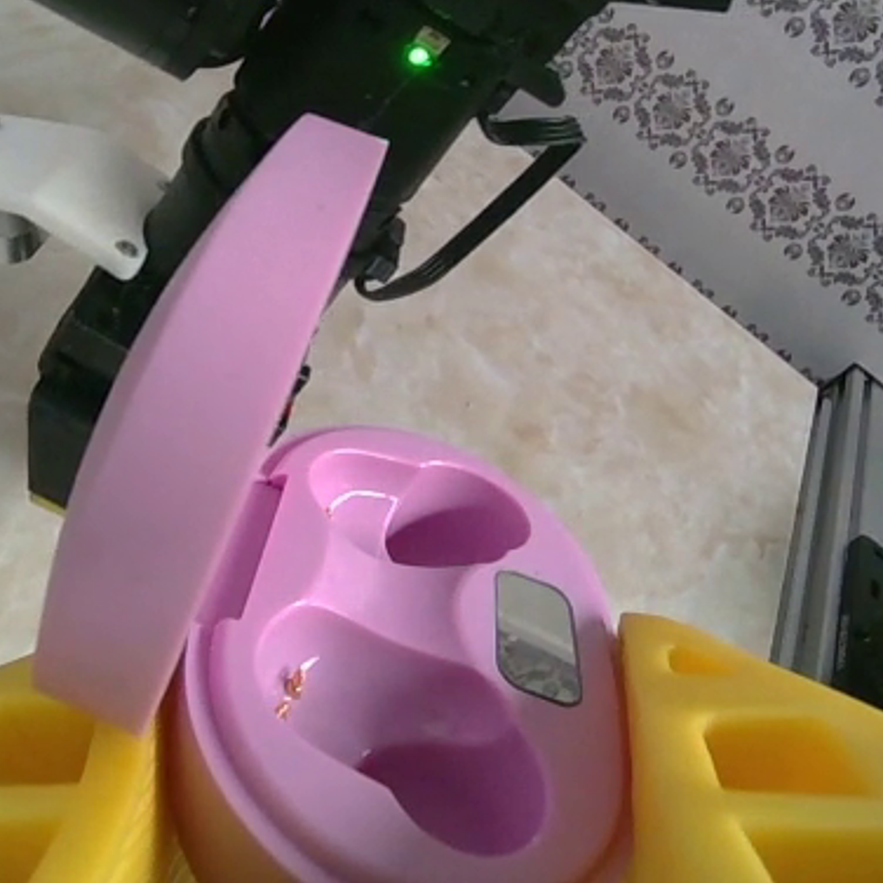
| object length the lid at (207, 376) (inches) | 2.0 |
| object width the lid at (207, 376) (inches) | 0.5 |
